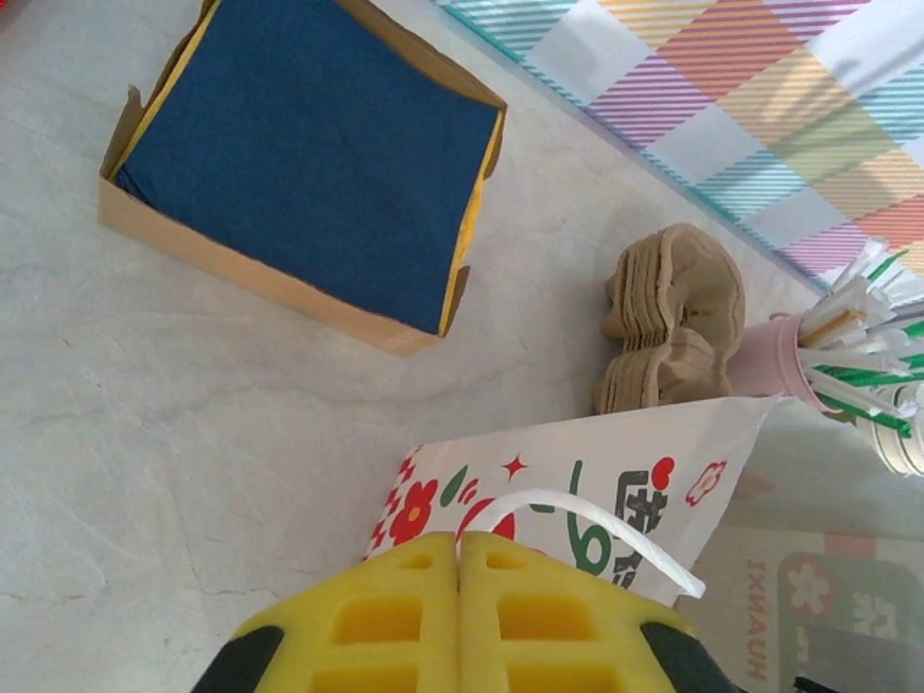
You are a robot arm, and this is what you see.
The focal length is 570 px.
Which way should I jog the tool to line it up with the bag near <661, 468>, left or right?
Answer: right
How far ahead of the fingertips is the bag near <661, 468>, measured along the gripper's pointing direction (cm)?
Answer: 7.3
